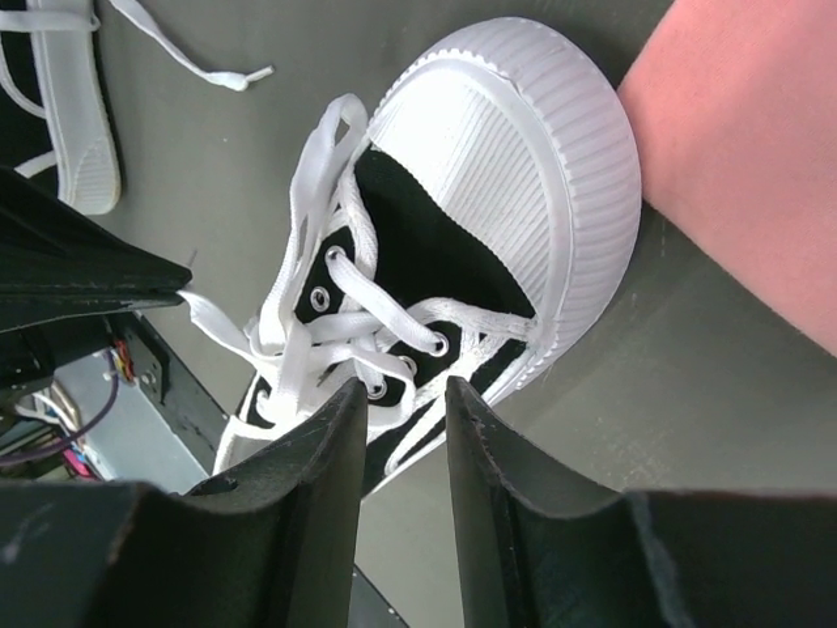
**Question:** In this wrist-cam shot, is the pink cloth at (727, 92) on the left or the right side of the fingers?
**Answer:** right

**Question:** How far must I translate sideways so my jaws align with the shoe at (463, 229)?
**Answer:** 1.7 centimetres right

**Question:** How far forward along the gripper's axis does the pink cloth sit relative to the gripper's fingertips?
**Answer:** 3.4 centimetres

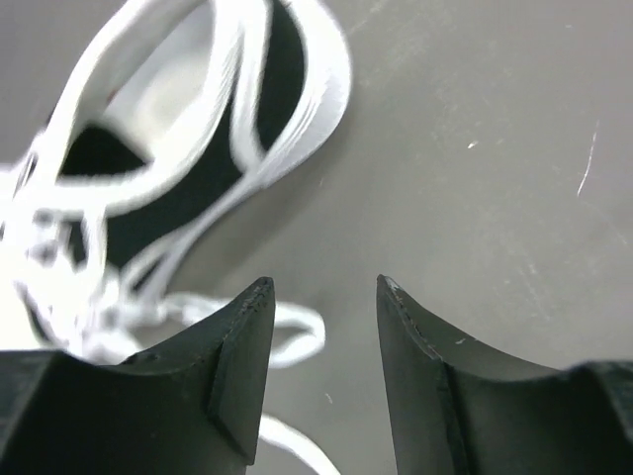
**Question:** In this wrist-cam shot, is the shoe at (244, 116) on the left or the right side of the fingers?
**Answer:** left

**Question:** How far forward along the gripper's axis does the shoe at (244, 116) sit relative to the gripper's fingertips?
**Answer:** 2.7 centimetres

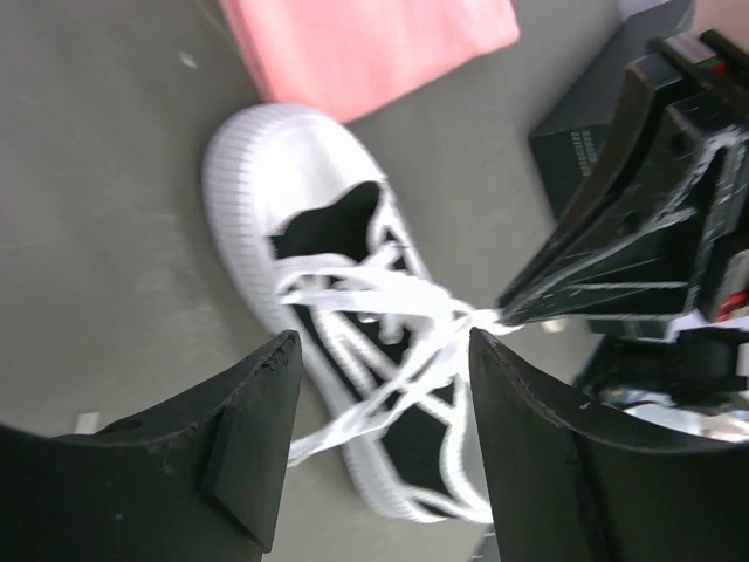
**Question:** In this wrist-cam shot, is the pink cloth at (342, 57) on the left or the right side of the fingers?
**Answer:** left

**Question:** How far forward along the gripper's axis does the pink cloth sit relative to the gripper's fingertips?
**Answer:** 16.6 centimetres

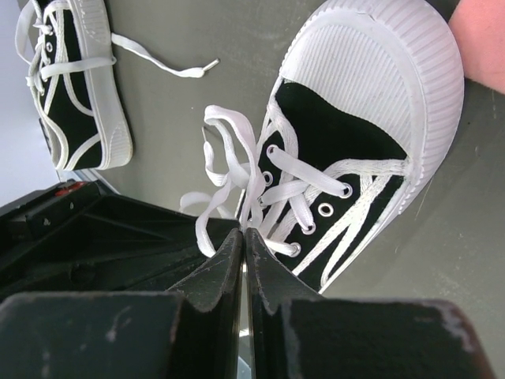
**Question:** In this wrist-cam shot, is the pink cloth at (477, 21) on the left or the right side of the fingers?
**Answer:** right

**Question:** How far forward along the gripper's axis does the pink cloth sit relative to the gripper's fingertips?
**Answer:** 5.1 centimetres

